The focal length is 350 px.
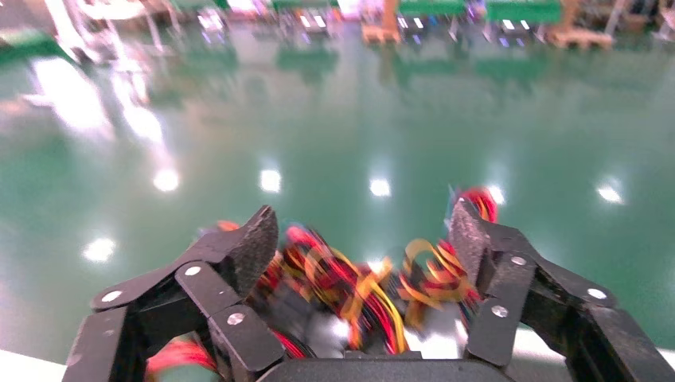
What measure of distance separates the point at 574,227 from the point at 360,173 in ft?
4.240

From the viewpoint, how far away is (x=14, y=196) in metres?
2.094

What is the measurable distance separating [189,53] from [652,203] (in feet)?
16.675

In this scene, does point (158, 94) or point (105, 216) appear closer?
point (105, 216)

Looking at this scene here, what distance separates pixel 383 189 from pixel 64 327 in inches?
67.63

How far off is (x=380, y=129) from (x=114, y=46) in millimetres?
4188

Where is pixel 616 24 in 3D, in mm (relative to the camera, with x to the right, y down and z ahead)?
(4301, -2659, 5354)

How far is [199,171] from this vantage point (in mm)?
2339

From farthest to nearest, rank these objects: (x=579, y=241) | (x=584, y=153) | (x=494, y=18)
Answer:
1. (x=494, y=18)
2. (x=584, y=153)
3. (x=579, y=241)

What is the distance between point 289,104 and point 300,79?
0.708 m

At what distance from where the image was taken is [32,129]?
2.860m

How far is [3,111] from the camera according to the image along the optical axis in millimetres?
3178

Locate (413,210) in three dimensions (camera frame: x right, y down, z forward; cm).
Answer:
(43.7, 9.2, 206.9)

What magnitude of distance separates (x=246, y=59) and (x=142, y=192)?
2.886m

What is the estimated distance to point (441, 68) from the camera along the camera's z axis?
411.8cm

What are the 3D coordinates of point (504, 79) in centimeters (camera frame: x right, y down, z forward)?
(179.7, -126.9, 378.0)

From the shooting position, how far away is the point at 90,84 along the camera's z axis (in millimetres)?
3736

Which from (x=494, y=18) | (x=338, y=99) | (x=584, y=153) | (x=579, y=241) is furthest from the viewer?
(x=494, y=18)

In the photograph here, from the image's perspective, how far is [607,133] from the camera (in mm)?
2754

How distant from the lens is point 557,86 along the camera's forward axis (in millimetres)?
3567

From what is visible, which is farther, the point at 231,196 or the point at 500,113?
the point at 500,113

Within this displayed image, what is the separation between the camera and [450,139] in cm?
273.8
